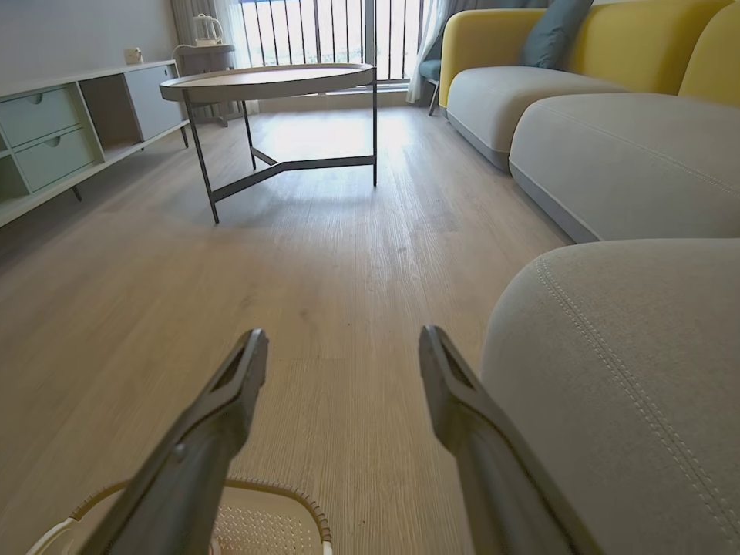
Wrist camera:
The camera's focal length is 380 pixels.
(1) Need depth of the spot at pixel (149, 152) from the camera. Give it in meters.
Solution: Roughly 2.33 metres.
(2) Please tell me whether the spot at pixel (439, 461) or the spot at pixel (668, 319) is farther from the camera.
Solution: The spot at pixel (439, 461).
(3) Check whether the distance from the camera to the spot at pixel (417, 57) exceeds 2 metres.
Solution: Yes.
